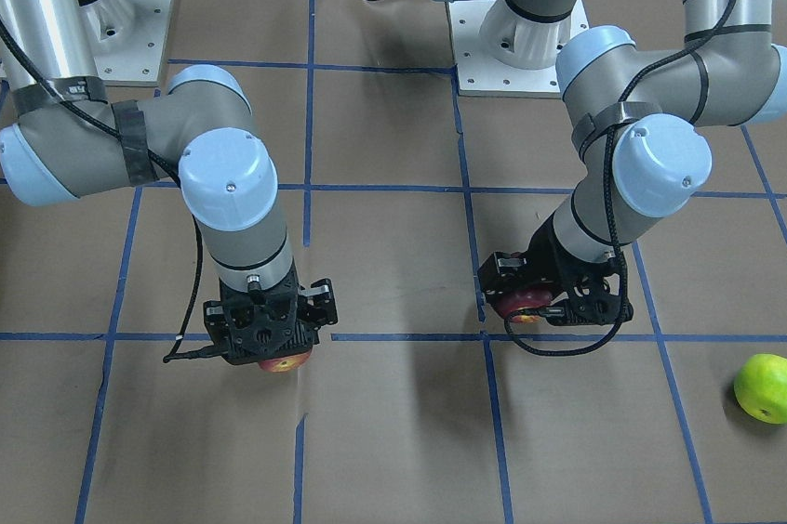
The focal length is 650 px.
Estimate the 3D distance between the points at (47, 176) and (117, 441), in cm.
36.5
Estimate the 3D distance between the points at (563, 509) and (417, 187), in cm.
48.2
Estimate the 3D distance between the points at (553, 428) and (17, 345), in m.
0.688
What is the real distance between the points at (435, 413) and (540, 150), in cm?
46.4
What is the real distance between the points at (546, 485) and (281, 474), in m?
0.316
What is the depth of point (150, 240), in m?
0.913
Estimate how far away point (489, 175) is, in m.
0.995
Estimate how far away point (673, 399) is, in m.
0.832
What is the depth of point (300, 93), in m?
1.057
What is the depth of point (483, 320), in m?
0.874
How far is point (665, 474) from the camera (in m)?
0.787
